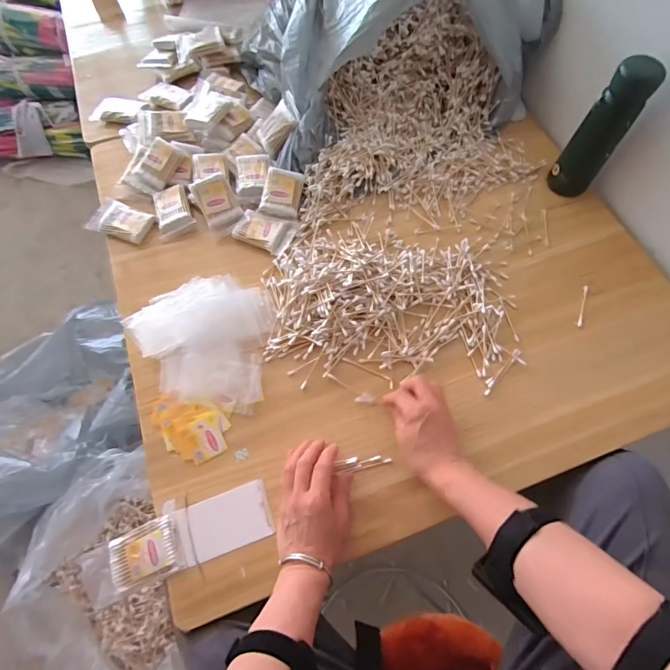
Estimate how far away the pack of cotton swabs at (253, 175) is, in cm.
61.5
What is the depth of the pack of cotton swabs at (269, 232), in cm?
58.6
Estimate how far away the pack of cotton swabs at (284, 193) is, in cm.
59.5
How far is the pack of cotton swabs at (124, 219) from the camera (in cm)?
59.6
